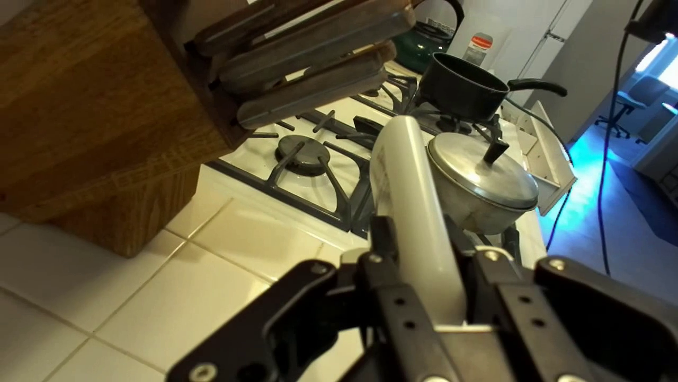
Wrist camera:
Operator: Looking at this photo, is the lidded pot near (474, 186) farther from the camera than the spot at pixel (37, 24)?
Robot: Yes.
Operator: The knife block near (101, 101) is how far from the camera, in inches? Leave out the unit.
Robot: 10
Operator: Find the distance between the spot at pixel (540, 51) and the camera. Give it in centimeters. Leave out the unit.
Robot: 158
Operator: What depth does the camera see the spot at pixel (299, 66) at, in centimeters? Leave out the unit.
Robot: 23
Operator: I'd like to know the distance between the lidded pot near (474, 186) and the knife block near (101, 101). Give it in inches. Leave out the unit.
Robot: 16
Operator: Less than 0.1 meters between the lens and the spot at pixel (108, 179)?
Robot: No.
